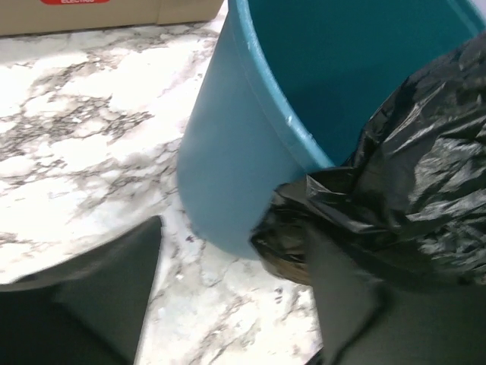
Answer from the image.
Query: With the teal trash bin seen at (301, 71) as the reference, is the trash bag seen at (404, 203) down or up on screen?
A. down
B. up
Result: A
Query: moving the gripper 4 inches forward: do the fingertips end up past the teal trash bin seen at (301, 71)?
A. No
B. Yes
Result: A
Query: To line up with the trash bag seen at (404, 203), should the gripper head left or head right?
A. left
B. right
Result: B
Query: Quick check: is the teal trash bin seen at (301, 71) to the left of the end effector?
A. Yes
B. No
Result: B
